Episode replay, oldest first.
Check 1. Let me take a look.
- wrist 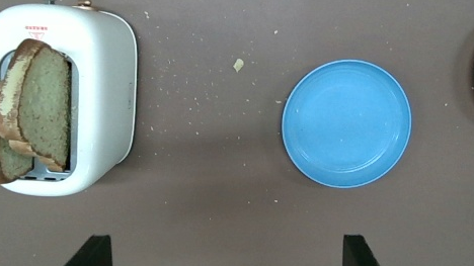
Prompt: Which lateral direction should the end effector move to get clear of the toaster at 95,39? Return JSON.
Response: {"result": "right"}

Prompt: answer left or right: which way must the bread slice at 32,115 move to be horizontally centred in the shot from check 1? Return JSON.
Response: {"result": "right"}

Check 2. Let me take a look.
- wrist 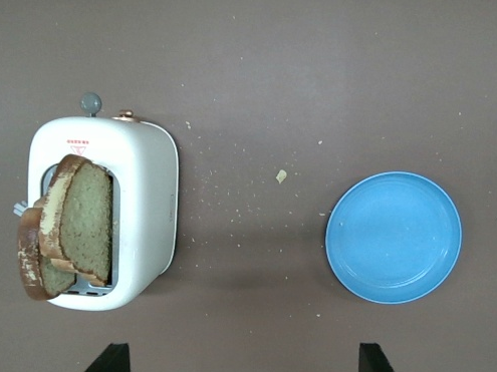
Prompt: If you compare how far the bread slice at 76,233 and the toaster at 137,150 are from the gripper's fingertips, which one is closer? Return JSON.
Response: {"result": "bread slice"}

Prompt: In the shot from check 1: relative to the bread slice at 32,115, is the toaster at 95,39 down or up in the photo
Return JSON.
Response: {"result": "up"}

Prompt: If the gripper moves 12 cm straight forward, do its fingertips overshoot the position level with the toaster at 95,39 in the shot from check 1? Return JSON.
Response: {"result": false}

